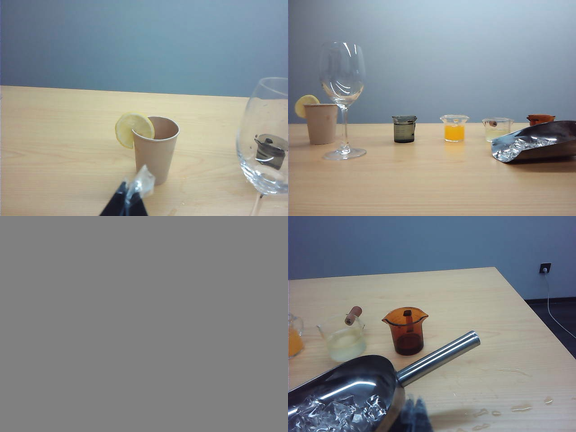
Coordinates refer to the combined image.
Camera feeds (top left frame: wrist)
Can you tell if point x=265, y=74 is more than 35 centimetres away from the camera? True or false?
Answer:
true
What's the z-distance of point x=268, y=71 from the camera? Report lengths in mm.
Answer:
approx. 728 millimetres
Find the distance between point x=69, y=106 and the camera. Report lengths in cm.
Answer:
approx. 59.8 centimetres
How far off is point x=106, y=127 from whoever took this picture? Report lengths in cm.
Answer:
approx. 49.4 centimetres
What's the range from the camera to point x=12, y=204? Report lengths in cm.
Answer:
approx. 28.6 centimetres
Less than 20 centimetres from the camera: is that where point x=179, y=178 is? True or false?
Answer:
false
